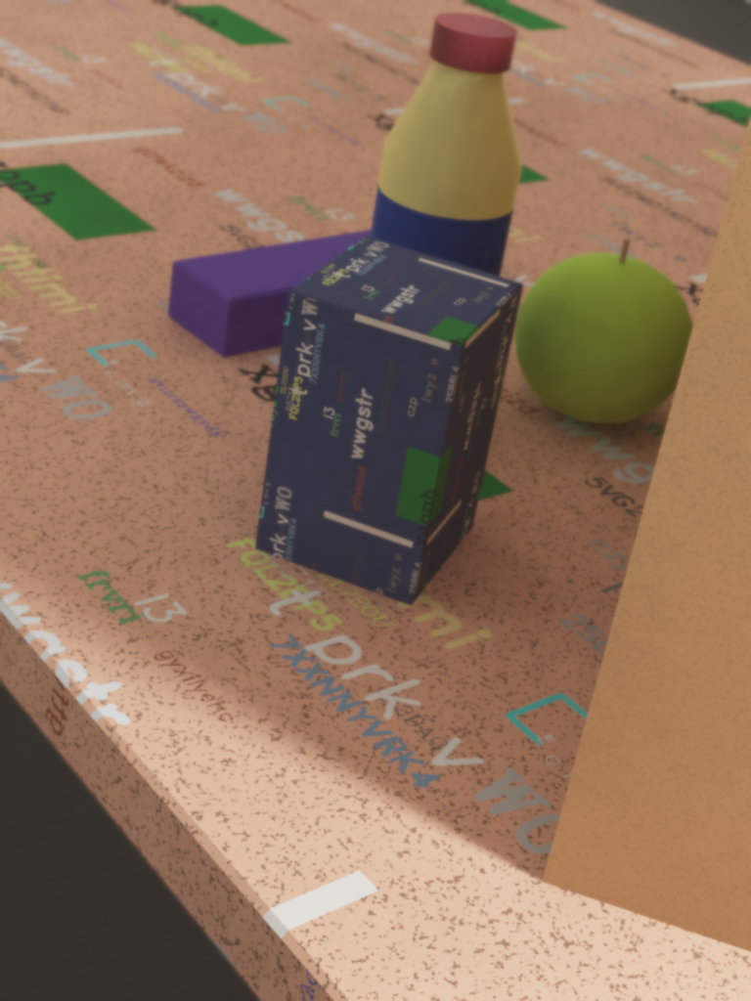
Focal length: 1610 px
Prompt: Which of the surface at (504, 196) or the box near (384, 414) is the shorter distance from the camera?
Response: I'd say the box near (384, 414).

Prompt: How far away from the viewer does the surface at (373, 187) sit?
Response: I'd say 0.879 m.

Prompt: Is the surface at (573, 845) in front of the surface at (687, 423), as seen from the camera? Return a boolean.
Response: False

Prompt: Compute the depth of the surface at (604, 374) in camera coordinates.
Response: Close to 0.633 m.

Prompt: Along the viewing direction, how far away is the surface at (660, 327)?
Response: It's roughly 0.633 m from the lens.

